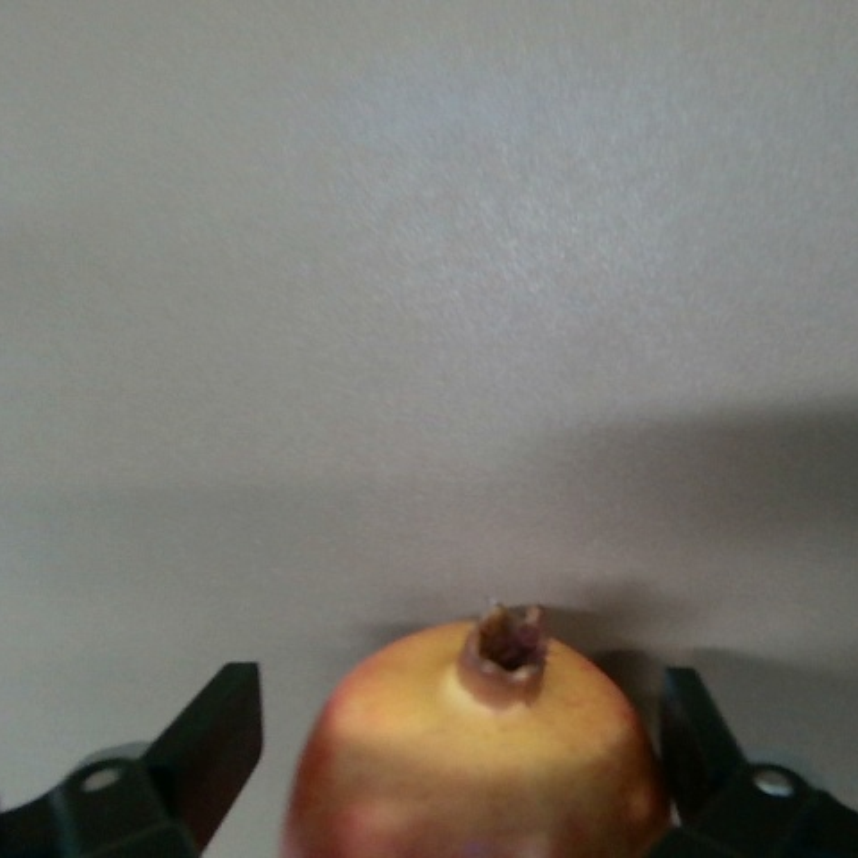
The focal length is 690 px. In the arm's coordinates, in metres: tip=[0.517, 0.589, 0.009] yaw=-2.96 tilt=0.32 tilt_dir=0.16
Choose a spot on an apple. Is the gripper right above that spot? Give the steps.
Apple: at (481, 760)
Where the gripper would land: (466, 683)
Error right in the image ≈ 0.020 m
Error up in the image ≈ 0.008 m, ignoring height (the point only appears below the landing spot because of the viewpoint)
Image right, in the arm's axes = (cos(yaw), sin(yaw)) = (cos(-2.96), sin(-2.96)) = (-0.984, -0.181)
Image up, in the arm's axes = (-sin(yaw), cos(yaw)) = (0.181, -0.984)
Move = error right * image right + error up * image up = 0.020 * (-0.984, -0.181) + 0.008 * (0.181, -0.984) = (-0.018, -0.011) m
Target = tip + move = (0.517, 0.589) + (-0.018, -0.011) = (0.499, 0.578) m
Distance to move = sqrt((-0.018)^2 + (-0.011)^2) = 0.021 m
Lined up (within 0.02 m)? 0.021 >= 0.02, so no
